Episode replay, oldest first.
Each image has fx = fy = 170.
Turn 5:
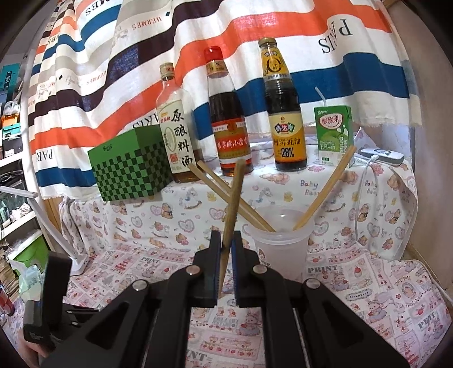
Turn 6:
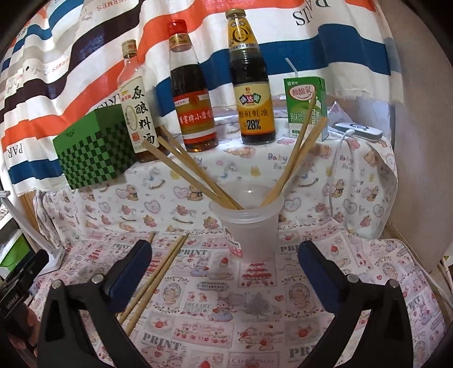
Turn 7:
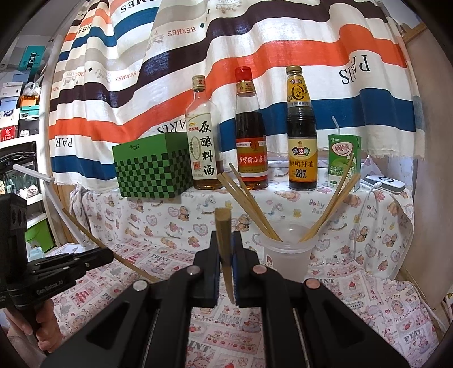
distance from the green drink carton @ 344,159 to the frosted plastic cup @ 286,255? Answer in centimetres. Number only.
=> 21.2
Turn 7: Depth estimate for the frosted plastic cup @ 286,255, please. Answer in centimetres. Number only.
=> 22.4
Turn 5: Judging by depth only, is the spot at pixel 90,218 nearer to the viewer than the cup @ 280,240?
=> No.
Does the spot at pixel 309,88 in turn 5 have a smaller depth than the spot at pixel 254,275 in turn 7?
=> No.
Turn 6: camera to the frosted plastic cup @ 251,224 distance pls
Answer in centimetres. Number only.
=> 19.5
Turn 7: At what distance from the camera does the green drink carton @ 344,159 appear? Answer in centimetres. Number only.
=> 27.0
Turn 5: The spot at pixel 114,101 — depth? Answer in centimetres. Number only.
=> 31.5
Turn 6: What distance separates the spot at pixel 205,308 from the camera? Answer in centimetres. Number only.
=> 18.4
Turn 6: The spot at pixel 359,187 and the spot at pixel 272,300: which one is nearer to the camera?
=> spot at pixel 272,300
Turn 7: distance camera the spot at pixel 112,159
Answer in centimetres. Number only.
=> 42.8
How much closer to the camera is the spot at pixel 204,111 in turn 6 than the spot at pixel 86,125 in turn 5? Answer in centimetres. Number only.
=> 7.8
